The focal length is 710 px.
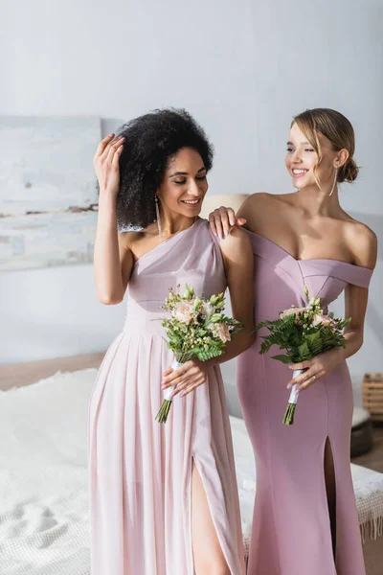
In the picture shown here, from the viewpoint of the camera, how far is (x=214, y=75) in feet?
17.0

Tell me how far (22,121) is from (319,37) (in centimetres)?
235

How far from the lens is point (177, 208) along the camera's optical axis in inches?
84.1

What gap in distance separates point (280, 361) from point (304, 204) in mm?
526

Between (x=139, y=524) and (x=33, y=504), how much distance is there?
3.91ft

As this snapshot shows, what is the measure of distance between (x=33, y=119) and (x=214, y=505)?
11.1 ft

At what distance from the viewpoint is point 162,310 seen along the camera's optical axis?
2121mm

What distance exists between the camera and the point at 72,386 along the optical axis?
4.31m

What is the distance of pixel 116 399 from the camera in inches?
83.2

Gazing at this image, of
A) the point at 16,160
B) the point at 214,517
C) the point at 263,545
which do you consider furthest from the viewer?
the point at 16,160

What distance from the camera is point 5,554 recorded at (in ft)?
8.82

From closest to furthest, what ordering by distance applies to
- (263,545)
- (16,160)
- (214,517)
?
1. (214,517)
2. (263,545)
3. (16,160)

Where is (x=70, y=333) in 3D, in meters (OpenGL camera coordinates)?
(-0.83, -0.31, -4.91)

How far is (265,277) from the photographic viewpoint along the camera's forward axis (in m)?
2.30

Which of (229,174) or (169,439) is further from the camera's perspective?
(229,174)

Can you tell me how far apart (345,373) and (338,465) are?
30cm

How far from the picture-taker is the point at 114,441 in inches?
82.5

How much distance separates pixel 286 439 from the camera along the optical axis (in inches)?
90.2

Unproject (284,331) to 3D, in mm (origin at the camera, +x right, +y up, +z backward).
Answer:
(264, -123, -2021)

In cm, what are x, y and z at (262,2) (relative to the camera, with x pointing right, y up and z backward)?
(52, 209, -525)

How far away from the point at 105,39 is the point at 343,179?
118 inches

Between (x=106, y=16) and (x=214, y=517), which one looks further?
(x=106, y=16)

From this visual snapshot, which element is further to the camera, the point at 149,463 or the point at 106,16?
the point at 106,16
